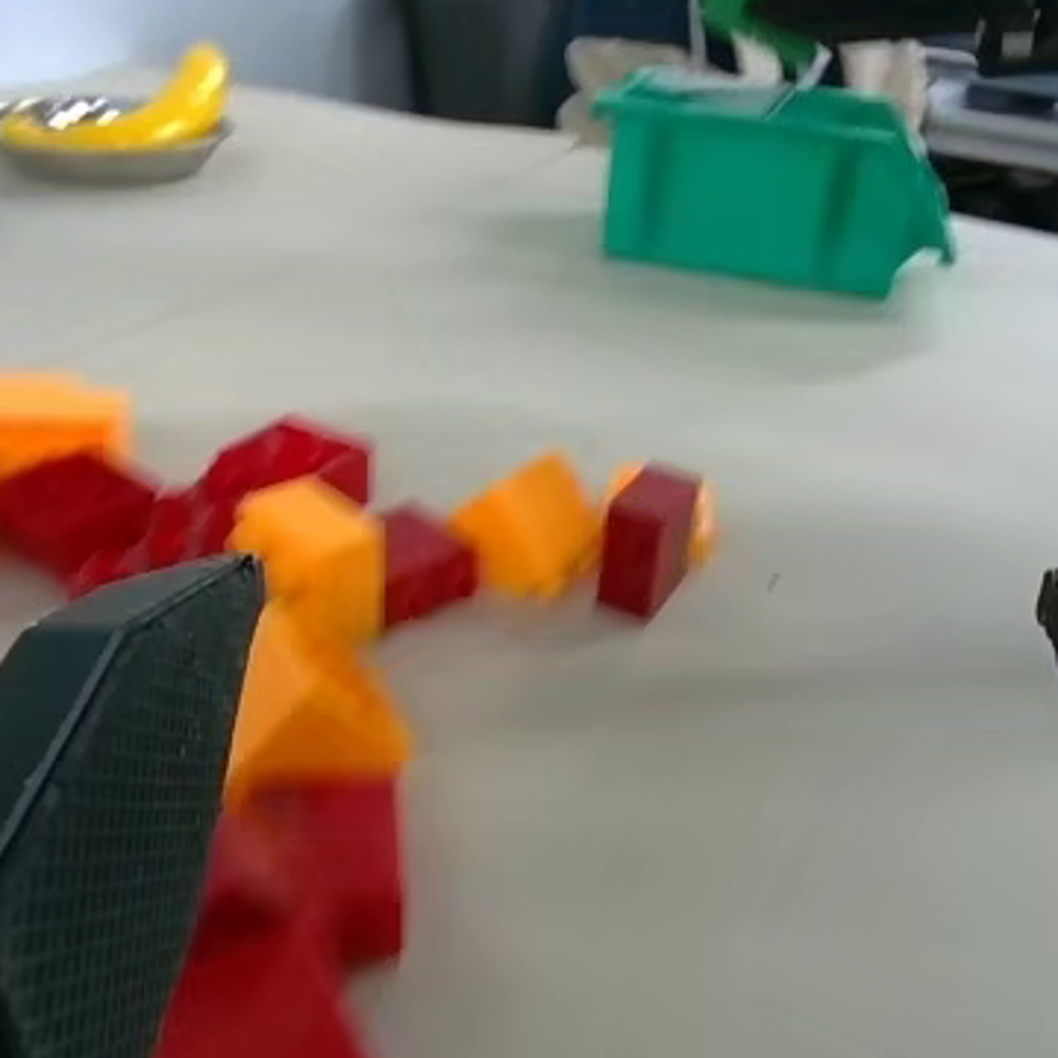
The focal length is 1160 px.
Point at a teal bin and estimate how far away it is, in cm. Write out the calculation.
Pixel: (803, 189)
Endpoints: (613, 155), (946, 209)
Span in the image = sqrt((946 - 613)**2 + (209 - 155)**2) = 337 px
Physical span ~ 16.3 cm
Depth = focal length * physical span / span in the image = 1160 * 16.3 / 337 = 56.1 cm
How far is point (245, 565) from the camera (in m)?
0.10
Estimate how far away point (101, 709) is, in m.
0.07
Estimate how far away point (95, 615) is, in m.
0.08
